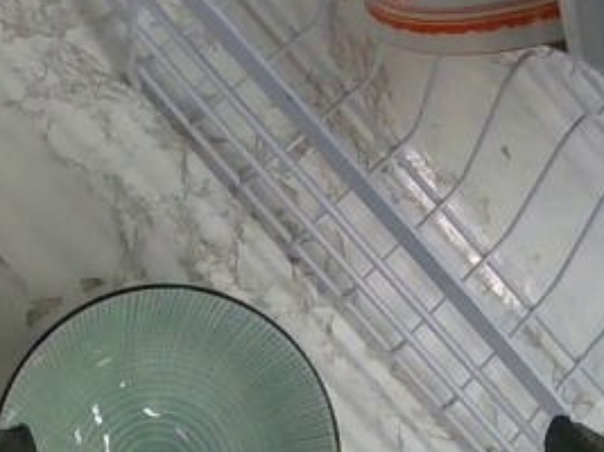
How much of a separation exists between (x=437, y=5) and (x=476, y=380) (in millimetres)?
161

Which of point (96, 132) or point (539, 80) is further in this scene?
point (539, 80)

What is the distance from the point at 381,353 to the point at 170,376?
0.320 feet

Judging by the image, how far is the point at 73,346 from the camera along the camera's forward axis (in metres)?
0.282

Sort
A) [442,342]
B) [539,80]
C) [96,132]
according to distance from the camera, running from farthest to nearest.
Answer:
[539,80], [442,342], [96,132]

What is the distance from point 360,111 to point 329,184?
39 millimetres

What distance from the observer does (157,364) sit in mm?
313

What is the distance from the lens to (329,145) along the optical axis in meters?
0.261

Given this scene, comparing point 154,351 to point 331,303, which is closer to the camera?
point 154,351

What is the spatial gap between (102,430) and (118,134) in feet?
0.387

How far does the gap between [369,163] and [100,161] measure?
0.117 m

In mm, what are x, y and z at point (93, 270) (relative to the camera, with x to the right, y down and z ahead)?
(-80, 17, 339)

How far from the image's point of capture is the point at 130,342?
0.301 meters

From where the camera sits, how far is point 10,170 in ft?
1.112

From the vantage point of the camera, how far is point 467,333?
39.0 cm

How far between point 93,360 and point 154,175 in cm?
9.1

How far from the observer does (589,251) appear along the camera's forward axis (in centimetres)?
42.5

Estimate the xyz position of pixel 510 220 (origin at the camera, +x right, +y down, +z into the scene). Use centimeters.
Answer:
(9.6, -0.2, 41.4)

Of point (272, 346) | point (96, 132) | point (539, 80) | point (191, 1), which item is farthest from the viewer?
point (539, 80)

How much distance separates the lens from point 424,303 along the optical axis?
386 mm

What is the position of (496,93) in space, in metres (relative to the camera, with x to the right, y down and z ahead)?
(0.092, -0.062, 0.432)

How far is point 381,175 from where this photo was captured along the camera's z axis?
0.396 meters

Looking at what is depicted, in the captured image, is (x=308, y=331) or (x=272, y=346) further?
(x=308, y=331)
